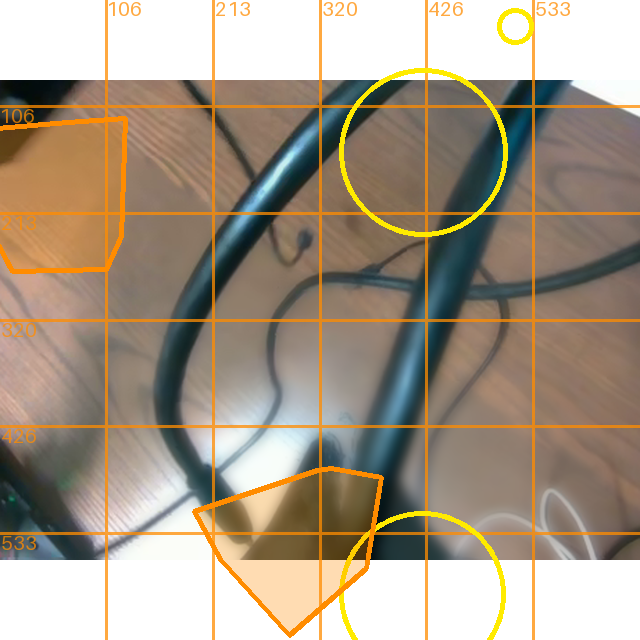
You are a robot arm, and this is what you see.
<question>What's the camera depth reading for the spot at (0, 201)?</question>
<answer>About 62.5 centimeters.</answer>
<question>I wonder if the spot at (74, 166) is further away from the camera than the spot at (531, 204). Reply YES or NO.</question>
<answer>YES</answer>
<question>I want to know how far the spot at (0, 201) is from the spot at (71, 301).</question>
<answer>My estimate is 19.9 centimeters.</answer>
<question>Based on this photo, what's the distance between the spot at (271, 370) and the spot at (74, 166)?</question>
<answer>Roughly 39.9 centimeters in a straight line.</answer>
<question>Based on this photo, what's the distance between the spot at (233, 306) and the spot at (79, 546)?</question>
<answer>Roughly 30.9 centimeters.</answer>
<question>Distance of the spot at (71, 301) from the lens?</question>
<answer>Its depth is about 56.6 centimeters.</answer>
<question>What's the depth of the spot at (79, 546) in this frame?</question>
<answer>It's roughly 49.6 centimeters from the lens.</answer>
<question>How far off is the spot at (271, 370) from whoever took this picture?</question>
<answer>I'd say 49.3 centimeters.</answer>
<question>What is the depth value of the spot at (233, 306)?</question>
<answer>Maybe 51.9 centimeters.</answer>
